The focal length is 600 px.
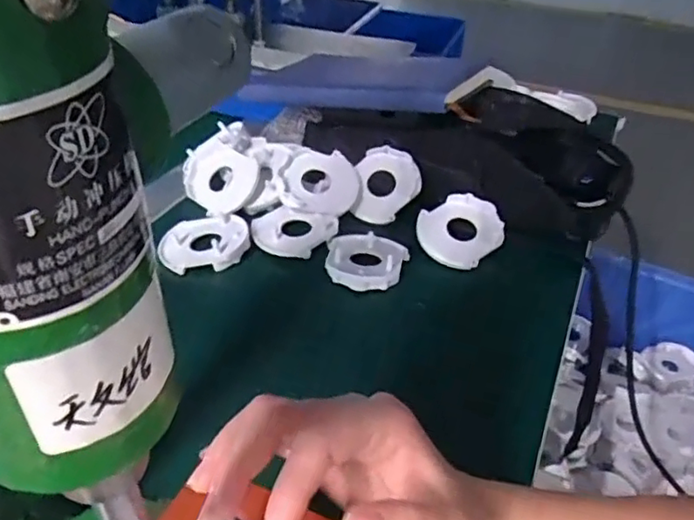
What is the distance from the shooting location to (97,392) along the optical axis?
109 millimetres

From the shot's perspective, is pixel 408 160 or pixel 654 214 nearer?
pixel 408 160

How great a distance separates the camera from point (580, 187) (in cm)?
53.9

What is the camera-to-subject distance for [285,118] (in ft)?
2.032

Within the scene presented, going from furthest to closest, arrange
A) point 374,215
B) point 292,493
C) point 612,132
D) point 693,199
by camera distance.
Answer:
point 693,199
point 612,132
point 374,215
point 292,493

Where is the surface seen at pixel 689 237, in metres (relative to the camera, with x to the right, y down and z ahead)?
(0.595, -0.039, 1.024)

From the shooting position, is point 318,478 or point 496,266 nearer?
point 318,478

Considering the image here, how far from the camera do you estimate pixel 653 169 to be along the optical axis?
97.0 centimetres

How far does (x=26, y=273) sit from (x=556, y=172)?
0.515 m

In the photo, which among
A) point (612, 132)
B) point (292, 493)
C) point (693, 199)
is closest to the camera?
point (292, 493)

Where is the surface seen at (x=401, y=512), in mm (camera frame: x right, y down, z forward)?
(18, 82, 195)

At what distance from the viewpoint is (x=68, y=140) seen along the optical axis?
0.277ft

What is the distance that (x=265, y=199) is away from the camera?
1.705 feet

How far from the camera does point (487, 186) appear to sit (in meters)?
0.523

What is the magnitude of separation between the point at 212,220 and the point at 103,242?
1.342ft

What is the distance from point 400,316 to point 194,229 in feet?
0.603

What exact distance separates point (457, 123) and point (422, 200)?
0.237 feet

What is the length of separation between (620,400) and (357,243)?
1.531 ft

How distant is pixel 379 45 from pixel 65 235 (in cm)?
187.5

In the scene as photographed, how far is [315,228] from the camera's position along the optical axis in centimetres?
49.0

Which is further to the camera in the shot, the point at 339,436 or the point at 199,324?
the point at 199,324

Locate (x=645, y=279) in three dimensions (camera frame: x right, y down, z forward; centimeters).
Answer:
(38.3, 2.5, 75.8)

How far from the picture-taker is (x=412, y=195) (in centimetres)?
52.1
